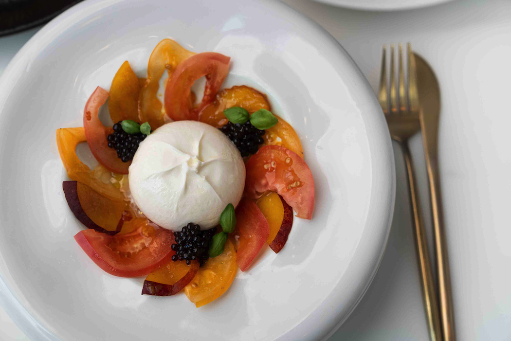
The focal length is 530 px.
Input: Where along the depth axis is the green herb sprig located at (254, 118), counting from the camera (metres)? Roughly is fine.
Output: 0.33 metres
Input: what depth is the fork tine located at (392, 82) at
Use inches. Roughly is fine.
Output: 15 inches
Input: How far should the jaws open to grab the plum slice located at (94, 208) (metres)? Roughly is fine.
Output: 0.02 metres
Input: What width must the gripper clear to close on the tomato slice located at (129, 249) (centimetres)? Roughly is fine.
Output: 3 centimetres
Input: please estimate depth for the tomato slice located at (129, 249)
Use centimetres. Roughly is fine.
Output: 34 centimetres
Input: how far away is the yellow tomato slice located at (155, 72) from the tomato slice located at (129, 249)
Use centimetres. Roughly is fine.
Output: 12 centimetres
